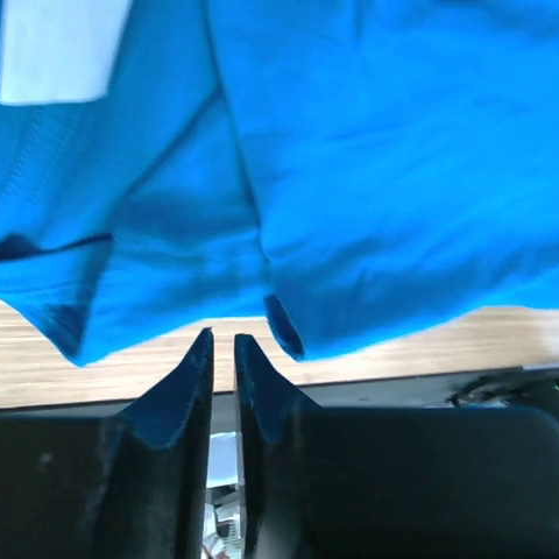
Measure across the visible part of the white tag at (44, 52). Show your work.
Actual size ≈ 2.2 cm
Edges: (0, 52), (115, 52)
Size in pixels = 115 − 0 = 115 px
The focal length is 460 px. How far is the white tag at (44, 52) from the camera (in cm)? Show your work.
Distance = focal length × actual size / size in pixels = 460 × 2.2 / 115 = 8.8 cm
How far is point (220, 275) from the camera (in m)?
0.158
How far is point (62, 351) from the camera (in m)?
0.171
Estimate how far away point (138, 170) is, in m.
0.124
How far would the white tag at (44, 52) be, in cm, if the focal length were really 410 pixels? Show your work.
Distance = focal length × actual size / size in pixels = 410 × 2.2 / 115 = 7.8 cm
